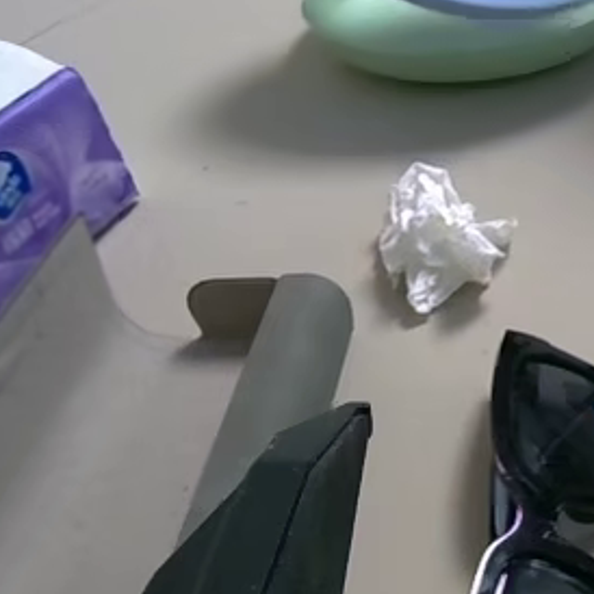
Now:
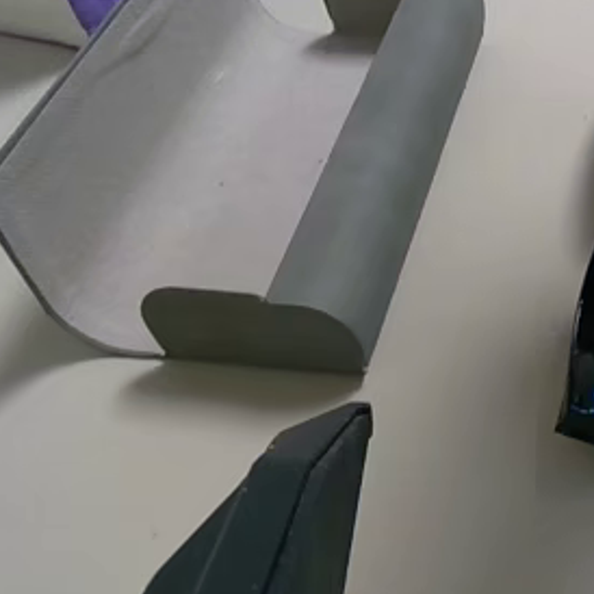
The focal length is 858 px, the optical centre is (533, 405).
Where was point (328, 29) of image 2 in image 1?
[195, 334]
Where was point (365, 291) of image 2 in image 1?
out of view
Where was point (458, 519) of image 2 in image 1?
out of view
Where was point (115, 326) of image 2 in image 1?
out of view
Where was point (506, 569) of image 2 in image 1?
out of view
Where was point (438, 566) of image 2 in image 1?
out of view
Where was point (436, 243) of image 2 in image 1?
hidden
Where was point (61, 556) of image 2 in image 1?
out of view
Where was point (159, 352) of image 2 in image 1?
out of view
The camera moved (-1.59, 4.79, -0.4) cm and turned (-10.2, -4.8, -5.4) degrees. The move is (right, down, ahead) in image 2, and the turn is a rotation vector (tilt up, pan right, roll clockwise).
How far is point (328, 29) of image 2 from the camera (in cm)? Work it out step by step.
Match in image 1: (195, 334)
Lens distortion: small
Without the rotation = (195, 334) rotated by (10.2, 4.8, 5.4) degrees = (281, 152)
Parallax in y = 152 - 29 = 123 px
Pixels from centre = 152 - 405 = -253 px
Depth = (focal length · move down - pixels from centre · move ahead) / parallax = (858 · 4.79 - (-253) · (-0.4)) / 123 = (4109.82 - 101.2) / 123 = 4008.62 / 123 = 32.6 cm
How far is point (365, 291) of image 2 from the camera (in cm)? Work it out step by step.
Match in image 1: out of view, so can't triangulate
Depth ≈ 21.9 cm
